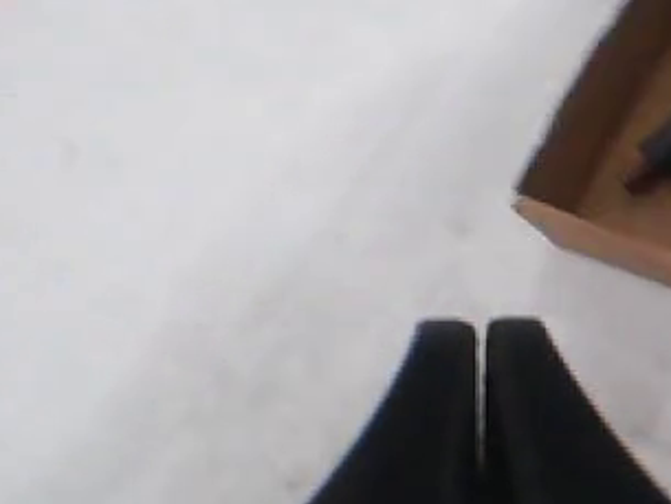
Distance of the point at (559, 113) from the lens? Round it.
The camera is 0.43 metres from the point at (559, 113).
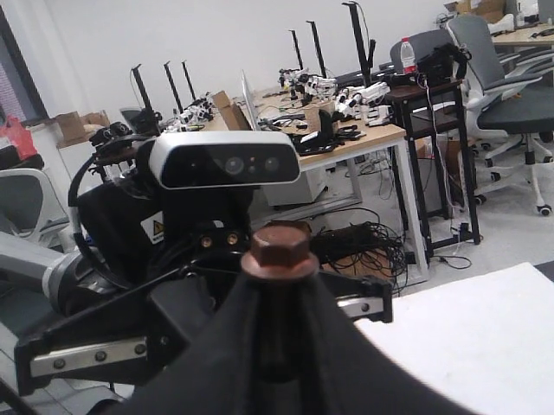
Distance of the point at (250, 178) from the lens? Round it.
The camera is 0.22 metres from the point at (250, 178).
